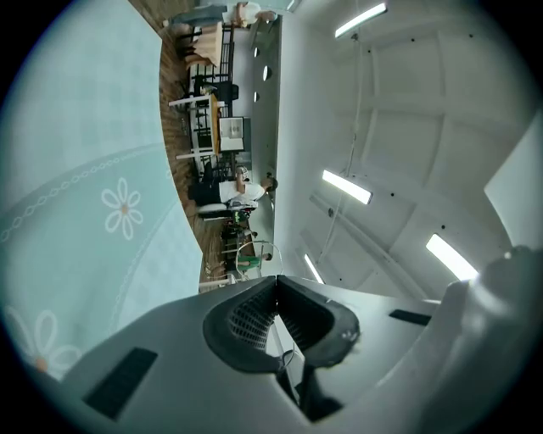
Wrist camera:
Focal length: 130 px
[request] Can you tell how far the spot at (344, 184) is from the camera, in m? Tell me briefly.
[reply] The spot at (344, 184) has a depth from the camera of 2.03 m.
[request] What's the depth of the spot at (172, 148) in this frame, in m? Tell me briefly.
[reply] Measured from the camera, the spot at (172, 148) is 1.68 m away.
[request] Work out how far the spot at (285, 171) is from the camera's viewpoint. [m] Tell me briefly.
[reply] The spot at (285, 171) is at a depth of 3.56 m.
[request] camera to the spot at (205, 225) distance pls
[m] Tell me briefly.
[reply] The estimated depth of the spot at (205, 225) from the camera is 3.16 m.
[request] Length of the straight line joining the spot at (172, 148) and the spot at (285, 171), in m? Tell me briefly.
[reply] The straight-line distance between the spot at (172, 148) and the spot at (285, 171) is 2.77 m.
[request] How far is the spot at (371, 256) from where the picture was taken, in m? Tell me briefly.
[reply] The camera sees the spot at (371, 256) at a depth of 2.26 m.
